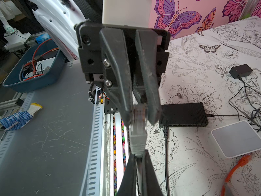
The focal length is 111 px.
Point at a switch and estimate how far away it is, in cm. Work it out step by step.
Location: (182, 114)
Endpoints: (183, 103), (184, 126)
Size in pixels = sqrt((184 - 183)^2 + (126 - 103)^2) = 23 px
Physical size: about 6.9 cm
Depth = focal length * physical size / size in pixels = 111 * 6.9 / 23 = 33.3 cm
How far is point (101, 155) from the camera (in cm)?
34.4
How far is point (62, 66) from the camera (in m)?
0.631
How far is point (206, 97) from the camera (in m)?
0.384
